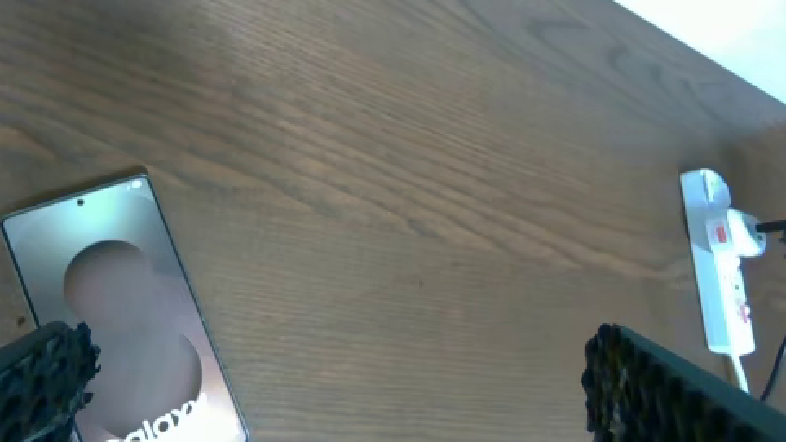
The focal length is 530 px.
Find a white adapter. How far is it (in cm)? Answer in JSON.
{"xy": [724, 237], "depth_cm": 56.6}
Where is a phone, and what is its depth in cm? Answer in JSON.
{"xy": [98, 265], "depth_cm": 27.9}
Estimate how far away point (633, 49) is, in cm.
66.2
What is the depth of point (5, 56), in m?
0.289
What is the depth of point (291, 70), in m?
0.384
